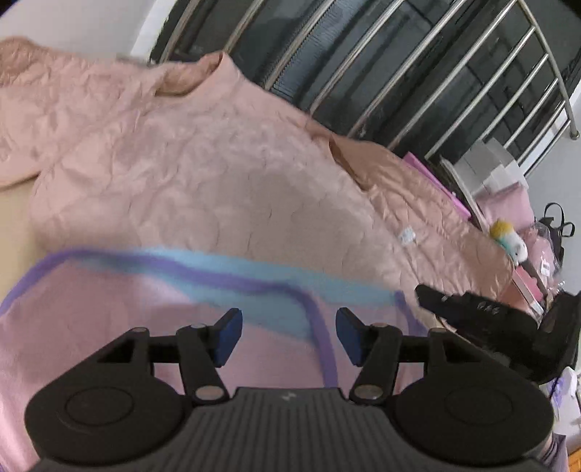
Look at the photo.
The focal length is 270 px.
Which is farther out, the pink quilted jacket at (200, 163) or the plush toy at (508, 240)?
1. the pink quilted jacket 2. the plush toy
2. the plush toy
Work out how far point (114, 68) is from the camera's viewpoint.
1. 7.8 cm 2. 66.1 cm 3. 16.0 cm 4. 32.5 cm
4. 32.5 cm
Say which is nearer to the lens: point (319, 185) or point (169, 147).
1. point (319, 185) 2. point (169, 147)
2. point (169, 147)
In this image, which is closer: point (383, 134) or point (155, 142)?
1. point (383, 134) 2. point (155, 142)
2. point (155, 142)
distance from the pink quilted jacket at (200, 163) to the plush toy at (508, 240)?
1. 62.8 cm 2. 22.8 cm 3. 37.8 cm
1. 62.8 cm
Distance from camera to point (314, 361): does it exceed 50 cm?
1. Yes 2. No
2. No
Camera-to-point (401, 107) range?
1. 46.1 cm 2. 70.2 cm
2. 70.2 cm
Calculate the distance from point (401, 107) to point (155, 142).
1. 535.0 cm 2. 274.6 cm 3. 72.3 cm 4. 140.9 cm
3. 72.3 cm
